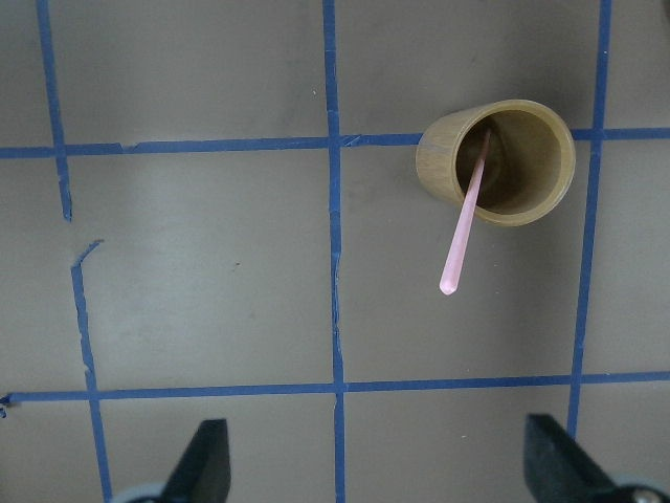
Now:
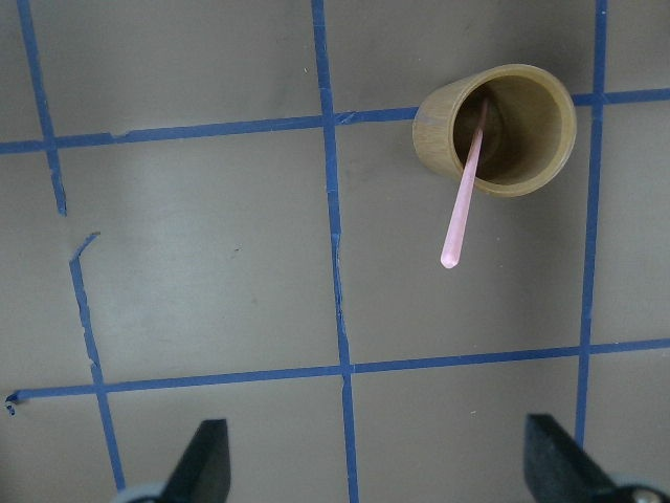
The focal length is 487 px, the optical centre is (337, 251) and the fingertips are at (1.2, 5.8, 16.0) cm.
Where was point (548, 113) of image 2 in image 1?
[548, 147]
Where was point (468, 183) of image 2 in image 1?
[469, 212]
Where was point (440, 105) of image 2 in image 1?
[444, 134]
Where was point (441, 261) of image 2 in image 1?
[440, 286]
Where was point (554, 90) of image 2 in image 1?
[555, 126]
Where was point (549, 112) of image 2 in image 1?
[549, 146]
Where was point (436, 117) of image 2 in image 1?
[439, 145]
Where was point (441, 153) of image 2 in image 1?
[443, 180]
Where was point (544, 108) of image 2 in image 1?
[545, 142]
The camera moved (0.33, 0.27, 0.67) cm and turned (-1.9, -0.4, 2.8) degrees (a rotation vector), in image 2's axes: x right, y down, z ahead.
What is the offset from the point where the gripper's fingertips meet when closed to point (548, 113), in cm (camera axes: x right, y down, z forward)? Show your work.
Same point in image 1: (548, 147)
Lens distortion: small
With the camera's turn undone = (548, 147) rotated by (1.9, 0.4, -2.8) degrees = (548, 119)
Shift in y = 119 - 113 = 6 px, too small to triangulate
Depth ≈ 32.9 cm
Right of the camera = (x - centre x) * depth / focal length = (548 - 337) * 32.9 / 487 = 14.3 cm
Down from the camera = (y - centre y) * depth / focal length = (113 - 251) * 32.9 / 487 = -9.3 cm
From the fingertips = (right, down, depth) - fingertips = (14.3, -9.3, 32.9) - (1.2, 5.8, 16.0) = (13.1, -15.1, 16.9) cm
Is that point where the fingertips would close? no
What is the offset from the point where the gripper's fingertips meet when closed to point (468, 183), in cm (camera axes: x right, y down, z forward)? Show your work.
Same point in image 1: (469, 212)
Lens distortion: small
With the camera's turn undone = (469, 212) rotated by (1.9, 0.4, -2.8) degrees = (471, 189)
Shift in y = 189 - 183 = 6 px, too small to triangulate
Depth ≈ 29.5 cm
Right of the camera = (x - centre x) * depth / focal length = (468 - 337) * 29.5 / 487 = 7.9 cm
Down from the camera = (y - centre y) * depth / focal length = (183 - 251) * 29.5 / 487 = -4.1 cm
From the fingertips = (right, down, depth) - fingertips = (7.9, -4.1, 29.5) - (1.2, 5.8, 16.0) = (6.7, -9.9, 13.5) cm
Is that point where the fingertips would close? no
